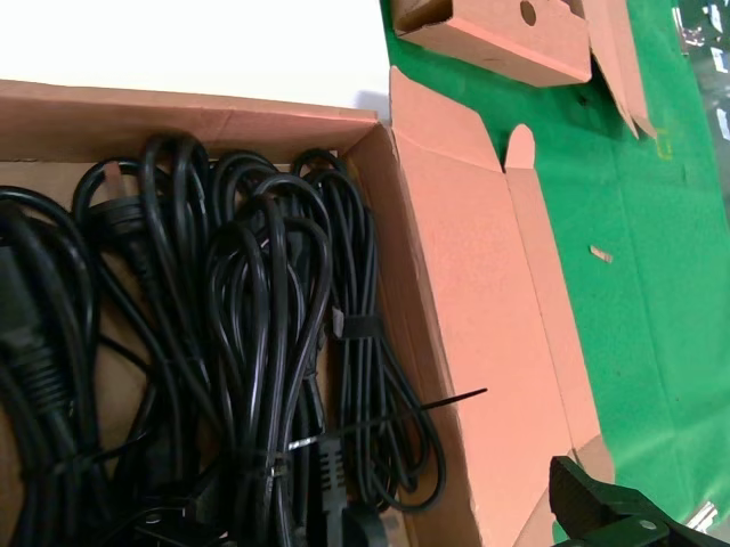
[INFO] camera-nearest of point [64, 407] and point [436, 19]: point [64, 407]
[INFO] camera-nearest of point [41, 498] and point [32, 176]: point [41, 498]
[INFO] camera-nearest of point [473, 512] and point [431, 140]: point [473, 512]
